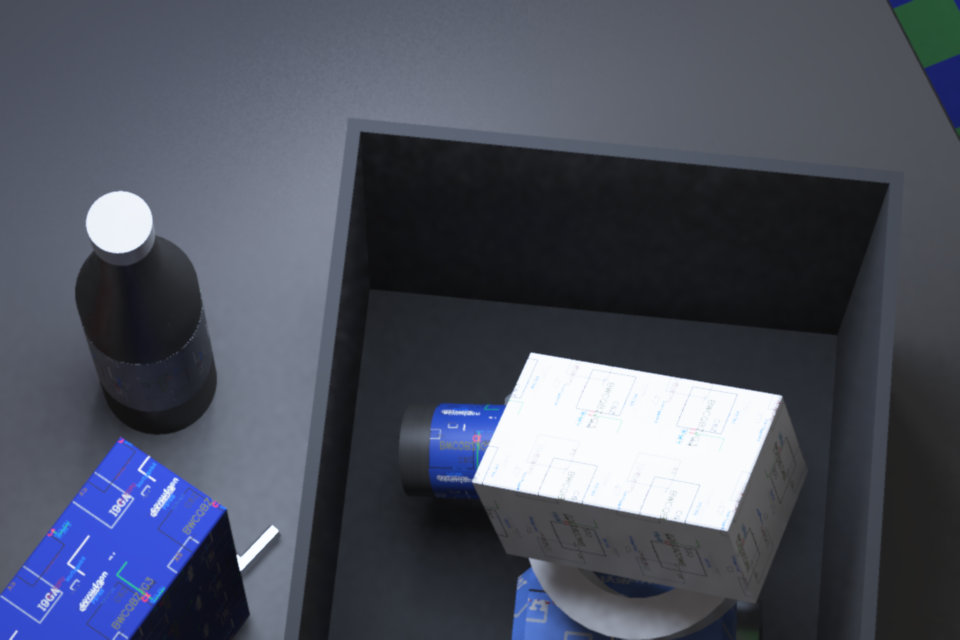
> What is the depth value of the box seen at (642, 476)? Use centimetres. Digits only.
149
> Would point (138, 379) be more than 300 cm from the camera in this shot?
Nope.
> how much deeper in the frame is point (667, 106) than point (22, 614)
Use centimetres. Digits only.
30
